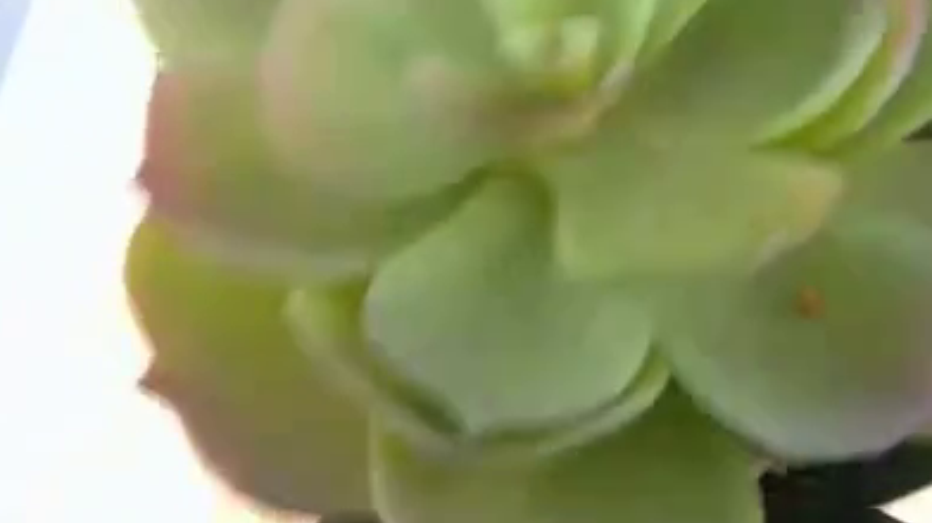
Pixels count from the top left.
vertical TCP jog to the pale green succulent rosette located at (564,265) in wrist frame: up by 1.6 in
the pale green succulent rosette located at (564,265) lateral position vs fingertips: left by 0.3 in
